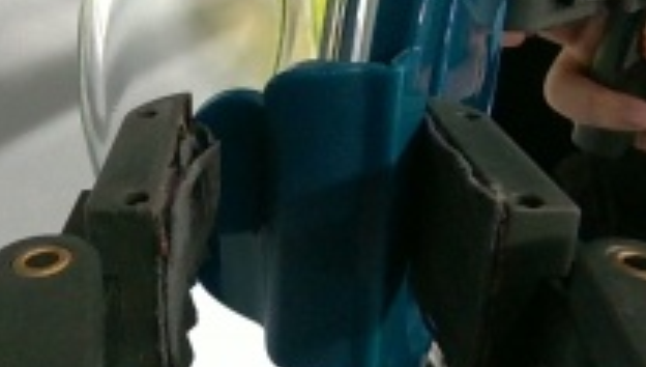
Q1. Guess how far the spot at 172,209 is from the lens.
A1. 7.8 cm.

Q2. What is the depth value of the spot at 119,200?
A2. 7.4 cm.

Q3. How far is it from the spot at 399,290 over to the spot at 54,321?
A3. 5.8 cm.

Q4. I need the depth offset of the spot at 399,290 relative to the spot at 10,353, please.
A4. 5.0 cm.

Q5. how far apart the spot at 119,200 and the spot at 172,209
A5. 0.7 cm.

